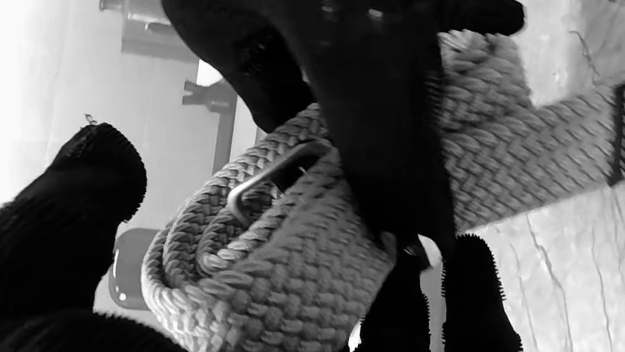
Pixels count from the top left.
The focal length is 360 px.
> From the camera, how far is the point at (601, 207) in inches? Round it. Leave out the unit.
9
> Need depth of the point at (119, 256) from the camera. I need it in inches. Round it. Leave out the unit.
15
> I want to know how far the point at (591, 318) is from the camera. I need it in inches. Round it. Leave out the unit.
9
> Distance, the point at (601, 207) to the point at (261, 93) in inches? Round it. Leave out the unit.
9
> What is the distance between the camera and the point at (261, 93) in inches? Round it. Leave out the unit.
5
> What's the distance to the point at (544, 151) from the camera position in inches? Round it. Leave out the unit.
4
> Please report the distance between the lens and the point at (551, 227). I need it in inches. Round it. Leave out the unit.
11
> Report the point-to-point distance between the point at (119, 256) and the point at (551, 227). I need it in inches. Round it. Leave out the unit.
16
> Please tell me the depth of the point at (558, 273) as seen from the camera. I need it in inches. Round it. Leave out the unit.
11
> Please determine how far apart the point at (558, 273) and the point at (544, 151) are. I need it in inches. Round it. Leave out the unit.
9
